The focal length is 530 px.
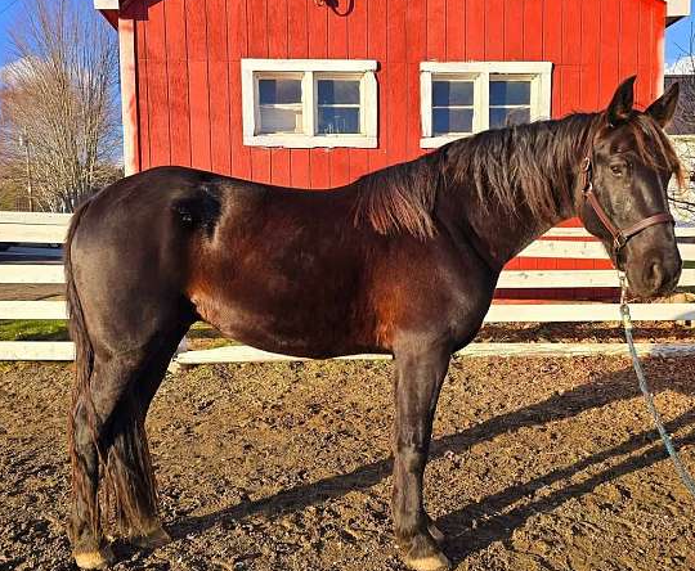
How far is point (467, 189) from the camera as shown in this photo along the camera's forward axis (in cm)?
256

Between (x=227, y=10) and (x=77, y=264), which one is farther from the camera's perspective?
(x=227, y=10)

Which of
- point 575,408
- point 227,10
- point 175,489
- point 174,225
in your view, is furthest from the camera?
point 227,10

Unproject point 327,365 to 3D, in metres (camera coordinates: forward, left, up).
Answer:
(5.70, 0.21, -0.86)

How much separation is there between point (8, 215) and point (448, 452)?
4.88 meters

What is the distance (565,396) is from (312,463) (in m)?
2.55

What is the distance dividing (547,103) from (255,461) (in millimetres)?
5685

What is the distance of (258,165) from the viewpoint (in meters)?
6.67

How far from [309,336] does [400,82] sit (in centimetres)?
508

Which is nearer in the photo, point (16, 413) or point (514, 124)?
point (514, 124)

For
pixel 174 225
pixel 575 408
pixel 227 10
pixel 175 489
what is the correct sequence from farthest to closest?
pixel 227 10, pixel 575 408, pixel 175 489, pixel 174 225

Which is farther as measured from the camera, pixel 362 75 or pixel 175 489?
pixel 362 75

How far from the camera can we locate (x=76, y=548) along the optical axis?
251 cm

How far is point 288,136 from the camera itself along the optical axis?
664 centimetres

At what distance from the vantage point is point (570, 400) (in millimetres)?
4708

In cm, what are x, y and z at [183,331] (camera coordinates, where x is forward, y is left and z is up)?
(265, 81, -22)

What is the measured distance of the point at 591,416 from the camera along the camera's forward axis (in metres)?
4.33

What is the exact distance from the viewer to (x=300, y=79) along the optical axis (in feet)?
21.9

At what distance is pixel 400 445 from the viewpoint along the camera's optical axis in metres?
2.48

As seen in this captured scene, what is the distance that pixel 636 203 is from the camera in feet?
7.26

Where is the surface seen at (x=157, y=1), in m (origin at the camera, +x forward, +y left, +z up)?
(6.38, 2.27, 3.40)

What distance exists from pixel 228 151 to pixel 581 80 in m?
4.61

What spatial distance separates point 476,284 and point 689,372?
4217mm
